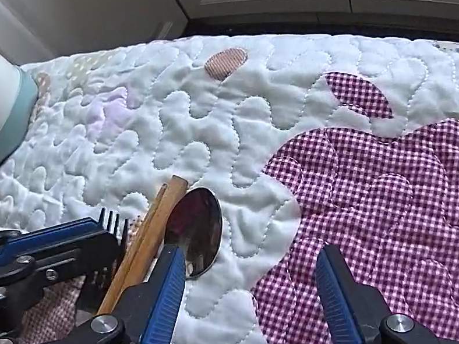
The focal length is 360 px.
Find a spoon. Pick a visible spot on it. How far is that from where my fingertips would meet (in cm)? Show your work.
Where the fingertips would meet: at (247, 263), depth ≈ 12.9 cm
Spoon: at (194, 222), depth ≈ 16.4 cm
Forward = object depth − fingertip depth = 16.4 − 12.9 = 3.5 cm
Right of the fingertips ≈ -2.4 cm
Down from the fingertips ≈ -1.0 cm
Straight-line distance = √(forward² + right² + down²) = √(3.5² + (-2.4)² + (-1.0)²) = 4.4 cm
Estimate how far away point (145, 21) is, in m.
0.812
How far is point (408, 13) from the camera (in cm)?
71.2
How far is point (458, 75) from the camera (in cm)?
14.8
